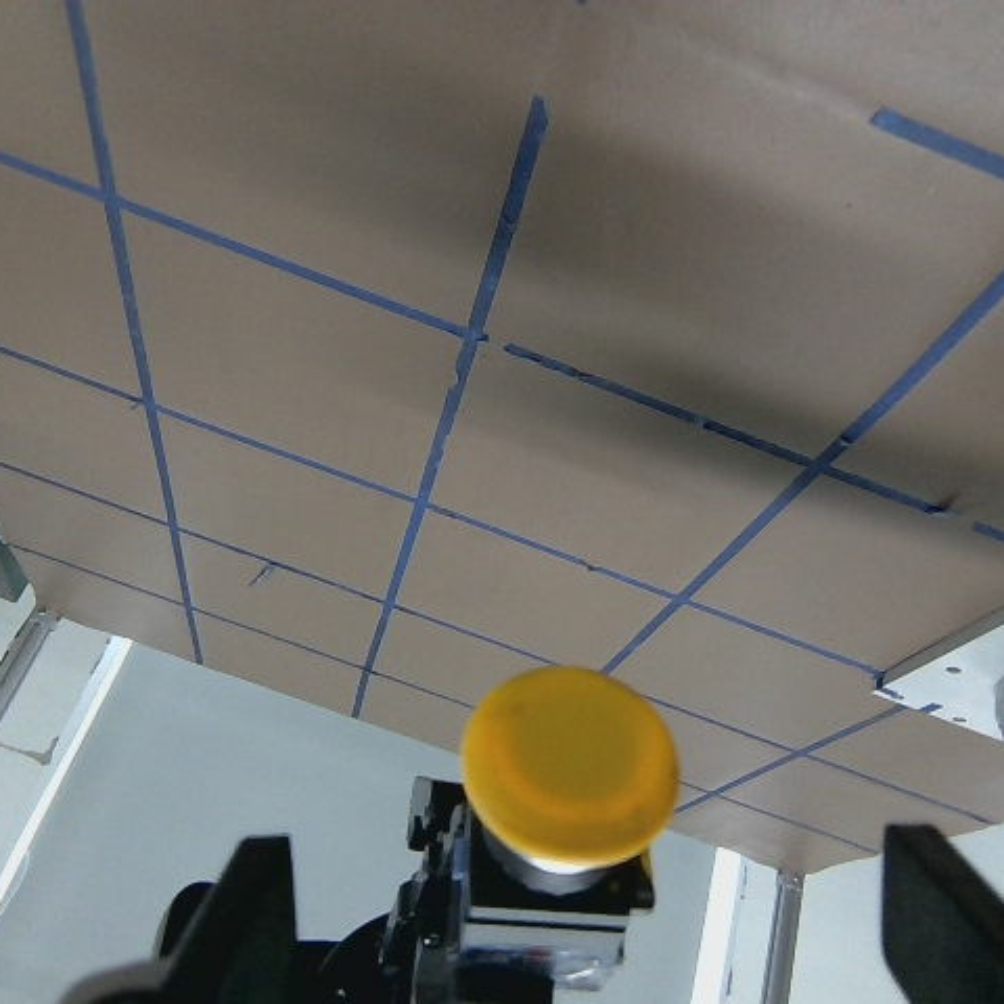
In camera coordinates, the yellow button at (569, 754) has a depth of 177 mm.
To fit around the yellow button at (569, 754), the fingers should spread 40 mm.
